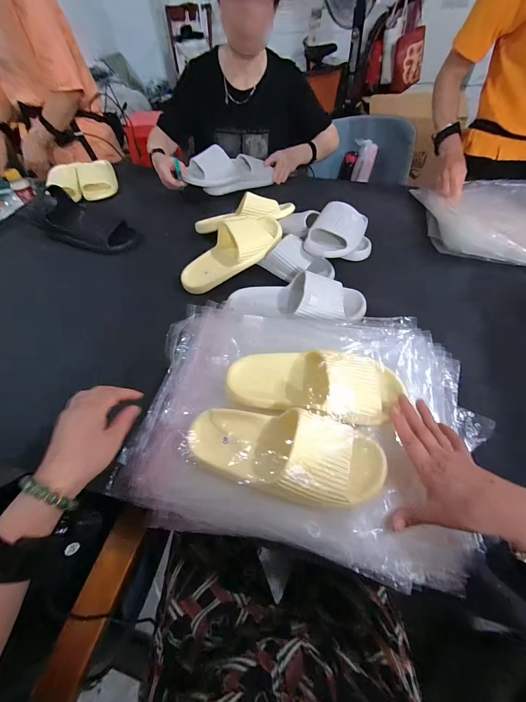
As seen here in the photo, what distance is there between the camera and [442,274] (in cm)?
60.0

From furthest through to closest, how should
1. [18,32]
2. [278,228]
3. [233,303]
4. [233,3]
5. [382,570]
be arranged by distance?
[18,32] → [233,3] → [278,228] → [233,303] → [382,570]

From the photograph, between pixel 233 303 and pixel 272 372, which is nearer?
pixel 272 372

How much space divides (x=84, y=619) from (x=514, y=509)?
59.1 centimetres

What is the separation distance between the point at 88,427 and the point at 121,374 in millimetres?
552

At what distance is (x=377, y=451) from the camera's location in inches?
14.19

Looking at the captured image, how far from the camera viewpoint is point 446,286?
600 mm

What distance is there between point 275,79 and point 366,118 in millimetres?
556

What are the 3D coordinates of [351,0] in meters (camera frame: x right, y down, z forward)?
(0.573, -2.256, 1.803)

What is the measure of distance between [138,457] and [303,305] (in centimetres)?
36.4

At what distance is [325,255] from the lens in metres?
0.610

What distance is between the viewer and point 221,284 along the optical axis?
649 mm

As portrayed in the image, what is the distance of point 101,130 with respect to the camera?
110.4cm

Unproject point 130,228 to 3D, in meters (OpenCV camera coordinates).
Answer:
(-0.373, -0.346, 0.788)

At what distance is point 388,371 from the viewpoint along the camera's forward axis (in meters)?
0.410

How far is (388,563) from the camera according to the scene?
31.4 cm

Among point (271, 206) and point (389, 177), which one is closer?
point (271, 206)

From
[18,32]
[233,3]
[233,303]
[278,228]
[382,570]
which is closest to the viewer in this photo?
[382,570]

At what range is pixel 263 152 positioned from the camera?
99.8 cm

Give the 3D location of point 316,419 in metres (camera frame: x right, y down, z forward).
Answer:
(0.067, 0.086, 0.351)

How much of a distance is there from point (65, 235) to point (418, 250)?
0.891 metres

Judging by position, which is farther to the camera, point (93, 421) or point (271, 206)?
point (271, 206)

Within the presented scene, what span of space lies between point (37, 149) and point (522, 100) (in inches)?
59.90
